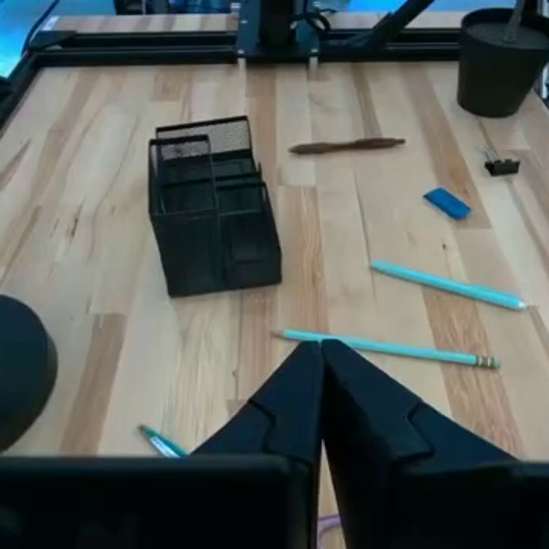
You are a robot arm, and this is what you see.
how far left or right do the fingers have to go to be in line with the teal pen at (468, 290)
1: 6 inches to the right
2: 6 inches to the left
1
Figure out whether the organizer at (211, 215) lies left or right of the hand.
1: left
2: right
1
